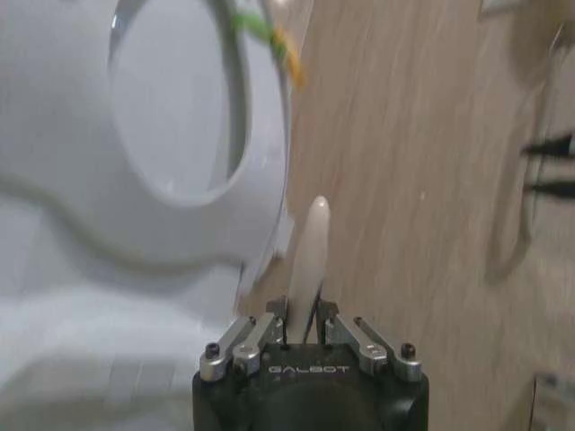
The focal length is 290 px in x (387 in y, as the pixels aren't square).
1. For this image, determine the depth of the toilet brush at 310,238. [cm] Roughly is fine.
20
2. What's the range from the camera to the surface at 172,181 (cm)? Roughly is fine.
43
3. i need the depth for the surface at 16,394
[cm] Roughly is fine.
27
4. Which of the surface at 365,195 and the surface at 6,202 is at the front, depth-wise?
surface at 6,202
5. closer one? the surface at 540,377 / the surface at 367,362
surface at 367,362
